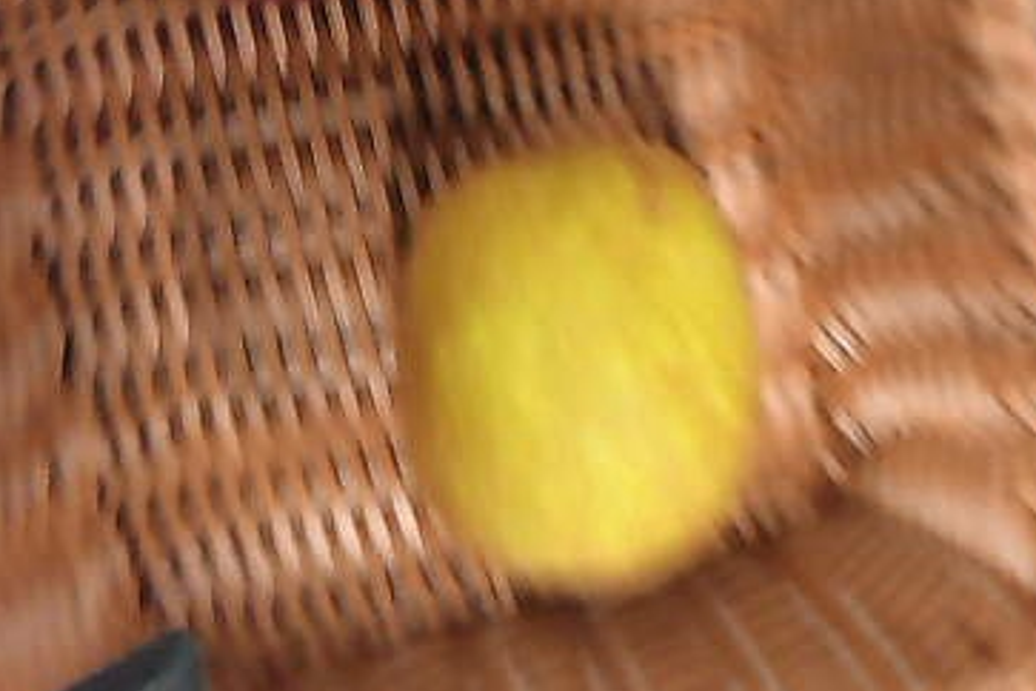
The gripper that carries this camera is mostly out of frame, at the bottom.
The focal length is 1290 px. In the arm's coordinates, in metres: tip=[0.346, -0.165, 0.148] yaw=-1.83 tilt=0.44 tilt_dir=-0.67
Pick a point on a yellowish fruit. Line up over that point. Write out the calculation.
Yellowish fruit: pixel (577, 364)
Where the gripper would land: (605, 565)
Gap right in the picture ≈ -0.005 m
Gap up in the picture ≈ 0.030 m
Picture right, in the arm's axes = (cos(yaw), sin(yaw)) = (cos(-1.83), sin(-1.83)) = (-0.256, -0.967)
Picture up, in the arm's axes = (-sin(yaw), cos(yaw)) = (0.967, -0.256)
Move = gap right * picture right + gap up * picture up = -0.005 * (-0.256, -0.967) + 0.030 * (0.967, -0.256) = (0.030, -0.003) m
New position = tip + move = (0.346, -0.165) + (0.030, -0.003) = (0.376, -0.168) m
Distance to move = sqrt(0.030^2 + (-0.003)^2) = 0.030 m
Lined up before moving (within 0.02 m)? 0.030 >= 0.02, so no
